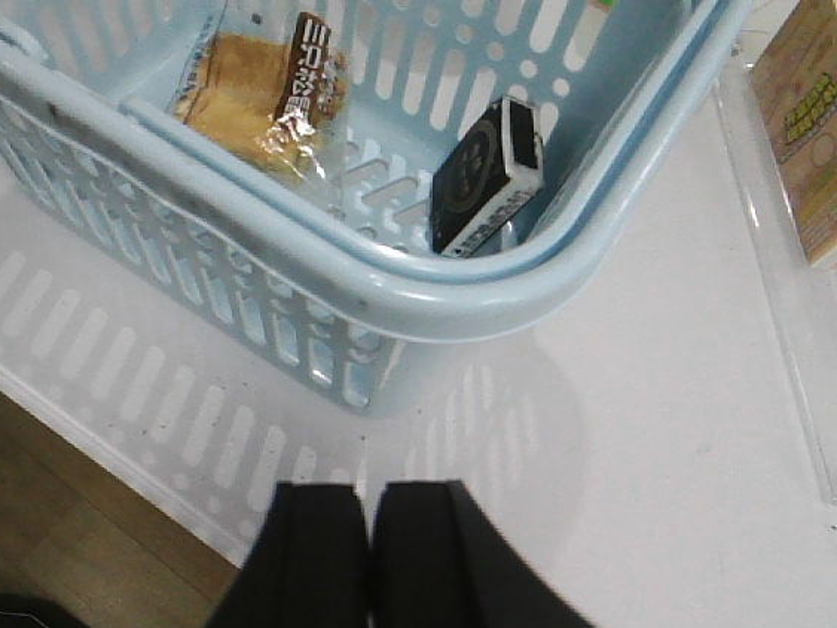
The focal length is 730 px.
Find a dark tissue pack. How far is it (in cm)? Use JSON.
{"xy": [491, 174], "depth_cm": 35.9}
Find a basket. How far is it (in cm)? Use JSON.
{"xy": [69, 81], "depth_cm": 21.8}
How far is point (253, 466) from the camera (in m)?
0.36
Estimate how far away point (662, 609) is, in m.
0.35
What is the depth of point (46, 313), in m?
0.39
